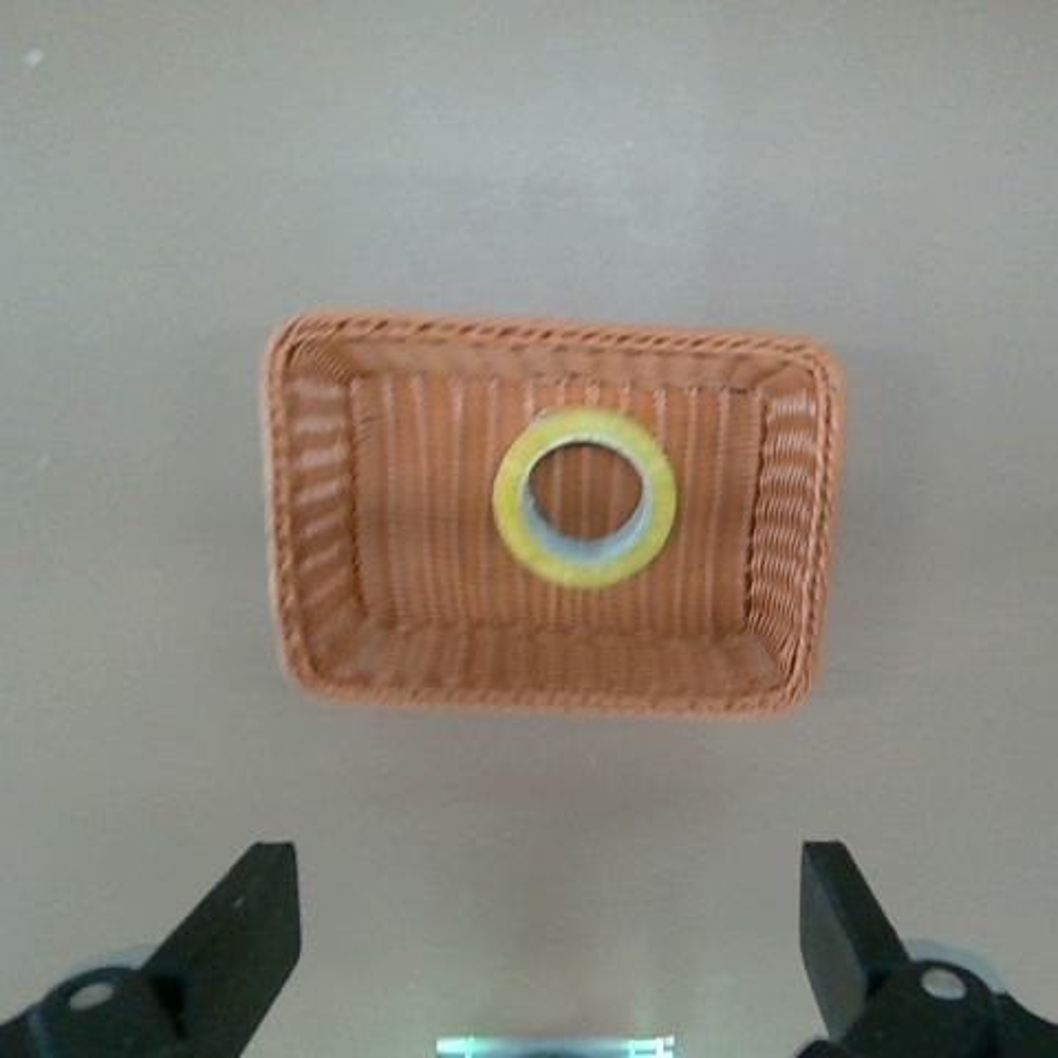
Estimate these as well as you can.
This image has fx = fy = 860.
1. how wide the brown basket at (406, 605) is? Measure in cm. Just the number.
24.0
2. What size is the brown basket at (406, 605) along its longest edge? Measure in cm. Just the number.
34.3
